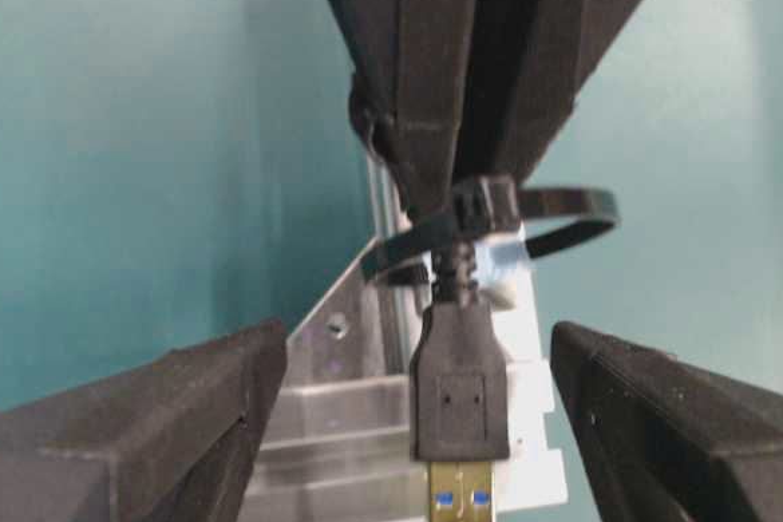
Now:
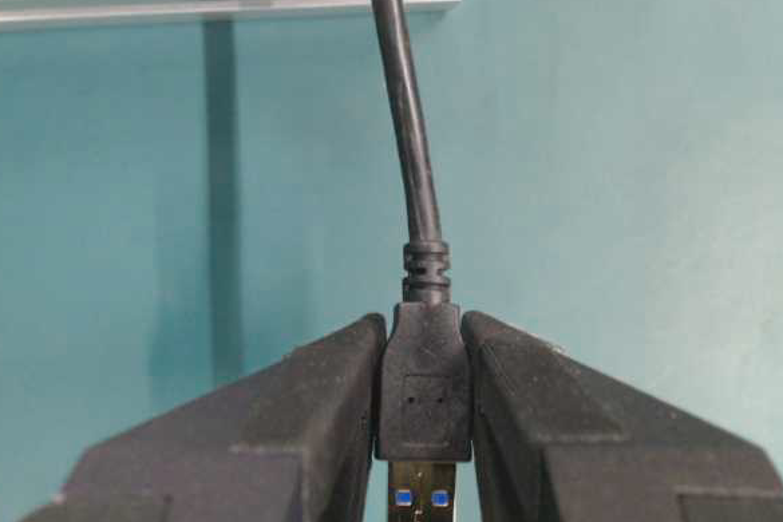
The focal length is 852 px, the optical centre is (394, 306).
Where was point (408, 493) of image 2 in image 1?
moved
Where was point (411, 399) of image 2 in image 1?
moved
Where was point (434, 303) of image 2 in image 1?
moved
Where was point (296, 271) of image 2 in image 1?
out of view
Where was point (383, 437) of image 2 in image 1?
moved
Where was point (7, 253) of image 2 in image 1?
out of view
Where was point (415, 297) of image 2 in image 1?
moved
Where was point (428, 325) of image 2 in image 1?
moved
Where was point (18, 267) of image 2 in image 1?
out of view
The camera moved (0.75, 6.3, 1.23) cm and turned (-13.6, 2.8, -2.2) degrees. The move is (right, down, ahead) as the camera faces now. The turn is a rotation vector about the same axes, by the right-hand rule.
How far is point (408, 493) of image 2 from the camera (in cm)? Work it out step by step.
Match in image 1: it moved, so can't triangulate
Depth ≈ 12.7 cm
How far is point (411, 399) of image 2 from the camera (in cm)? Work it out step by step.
Match in image 1: it moved, so can't triangulate
Depth ≈ 12.8 cm
